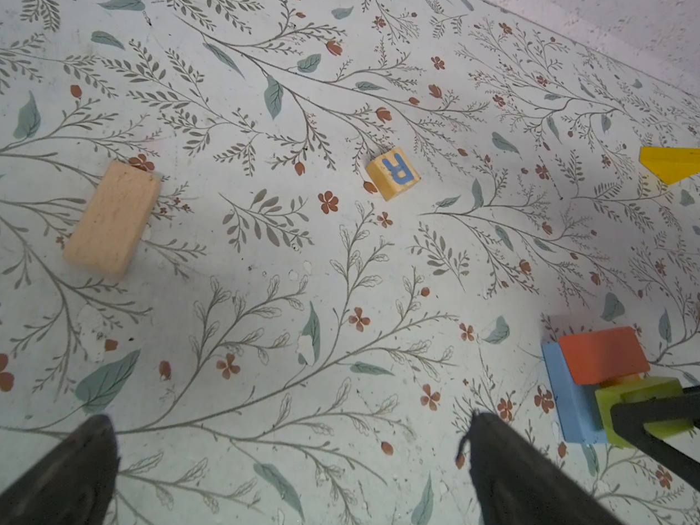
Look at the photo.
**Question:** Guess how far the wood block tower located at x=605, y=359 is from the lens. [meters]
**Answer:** Around 0.254 m.

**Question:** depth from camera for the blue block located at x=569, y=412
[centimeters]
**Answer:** Maybe 25.4 cm.

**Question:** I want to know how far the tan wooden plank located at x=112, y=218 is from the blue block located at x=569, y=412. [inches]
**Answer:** Around 12.4 in, point to point.

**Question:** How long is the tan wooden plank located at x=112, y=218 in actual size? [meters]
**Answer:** 0.061 m end to end.

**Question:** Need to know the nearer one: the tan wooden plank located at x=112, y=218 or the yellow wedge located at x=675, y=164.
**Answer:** the tan wooden plank

